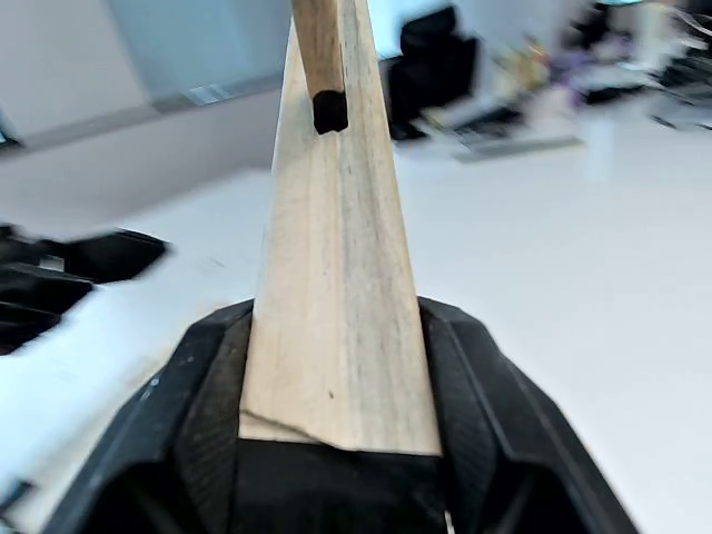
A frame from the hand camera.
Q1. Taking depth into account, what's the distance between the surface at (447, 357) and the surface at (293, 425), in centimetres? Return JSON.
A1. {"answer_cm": 3.5}

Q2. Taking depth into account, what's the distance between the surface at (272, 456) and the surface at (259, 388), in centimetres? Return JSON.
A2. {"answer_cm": 1.4}

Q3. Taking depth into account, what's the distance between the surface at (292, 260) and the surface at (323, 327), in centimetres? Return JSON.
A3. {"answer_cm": 2.3}

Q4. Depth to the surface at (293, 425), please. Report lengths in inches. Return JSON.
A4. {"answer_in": 2.8}

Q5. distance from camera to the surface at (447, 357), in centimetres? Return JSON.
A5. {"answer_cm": 6.7}

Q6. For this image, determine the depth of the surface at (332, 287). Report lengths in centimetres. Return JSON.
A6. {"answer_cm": 8.6}

